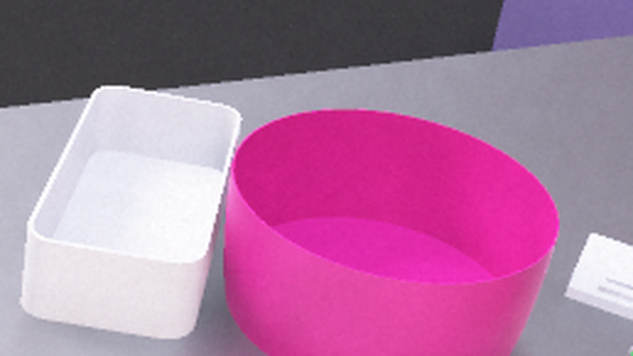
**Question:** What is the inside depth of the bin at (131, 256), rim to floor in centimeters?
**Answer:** Approximately 6 centimetres

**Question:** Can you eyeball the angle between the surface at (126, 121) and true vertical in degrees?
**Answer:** Approximately 0 degrees

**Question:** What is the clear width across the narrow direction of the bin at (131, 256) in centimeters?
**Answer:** Approximately 11 centimetres

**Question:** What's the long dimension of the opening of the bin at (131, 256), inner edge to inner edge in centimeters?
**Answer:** Approximately 23 centimetres

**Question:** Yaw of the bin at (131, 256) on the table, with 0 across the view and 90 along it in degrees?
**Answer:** Approximately 86 degrees

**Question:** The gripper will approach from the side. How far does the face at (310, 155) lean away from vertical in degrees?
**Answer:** Approximately 3 degrees

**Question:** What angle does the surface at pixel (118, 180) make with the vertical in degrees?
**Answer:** Approximately 90 degrees

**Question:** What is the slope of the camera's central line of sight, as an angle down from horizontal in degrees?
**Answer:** Approximately 29 degrees

